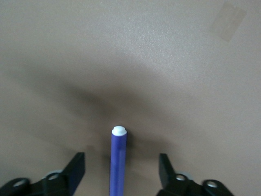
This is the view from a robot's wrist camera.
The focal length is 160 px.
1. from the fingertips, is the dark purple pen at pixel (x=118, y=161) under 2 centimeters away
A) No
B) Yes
B)
